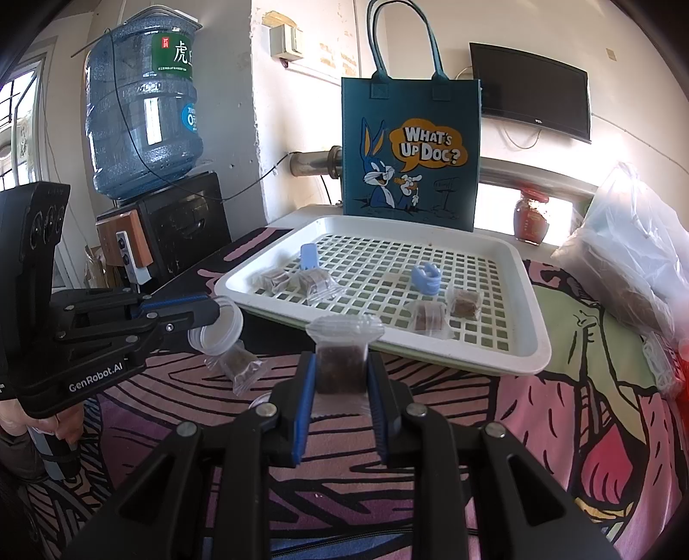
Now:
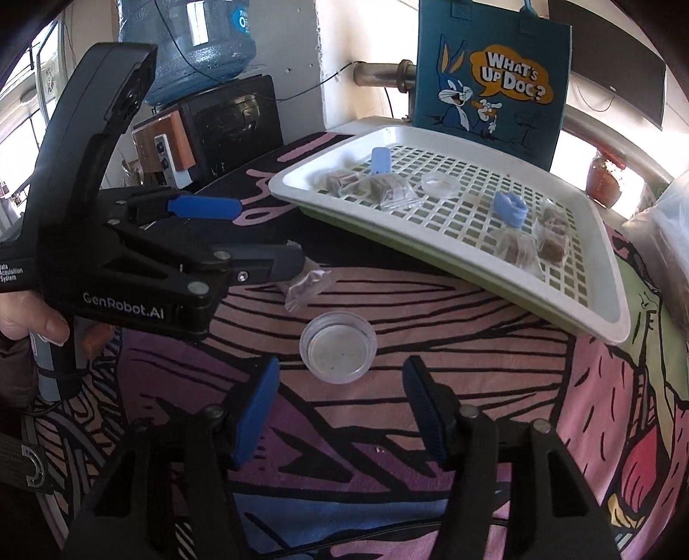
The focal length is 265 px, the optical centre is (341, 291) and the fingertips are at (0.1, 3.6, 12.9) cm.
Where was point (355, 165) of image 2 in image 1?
[289, 261]
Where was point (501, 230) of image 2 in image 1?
[415, 301]
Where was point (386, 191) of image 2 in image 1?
[311, 286]
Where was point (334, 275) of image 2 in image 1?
[270, 364]
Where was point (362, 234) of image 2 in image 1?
[293, 326]
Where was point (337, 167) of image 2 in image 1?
[272, 266]
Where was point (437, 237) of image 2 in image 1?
[354, 322]
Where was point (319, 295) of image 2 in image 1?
[259, 381]
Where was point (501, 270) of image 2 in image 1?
[407, 341]
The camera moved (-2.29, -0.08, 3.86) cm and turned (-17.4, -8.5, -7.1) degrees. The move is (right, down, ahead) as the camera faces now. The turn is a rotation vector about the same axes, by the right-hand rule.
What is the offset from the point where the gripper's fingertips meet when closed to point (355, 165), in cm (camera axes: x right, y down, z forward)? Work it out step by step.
Same point in image 1: (289, 261)
Lens distortion: too large to triangulate
Depth ≈ 27.2 cm
Right of the camera ≈ 1.6 cm
Down from the camera ≈ -14.1 cm
From the fingertips = (right, down, depth) − fingertips = (1.6, -14.1, 27.2) − (0.1, 3.6, 12.9) = (1.5, -17.7, 14.3) cm
Between the fingers? no
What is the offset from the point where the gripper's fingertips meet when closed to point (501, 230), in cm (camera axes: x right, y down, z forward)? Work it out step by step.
Same point in image 1: (415, 301)
Lens distortion: too large to triangulate
Depth ≈ 16.7 cm
Right of the camera ≈ 11.8 cm
Down from the camera ≈ -4.5 cm
From the fingertips = (right, down, depth) − fingertips = (11.8, -4.5, 16.7) − (0.1, 3.6, 12.9) = (11.7, -8.1, 3.8) cm
Between the fingers? no
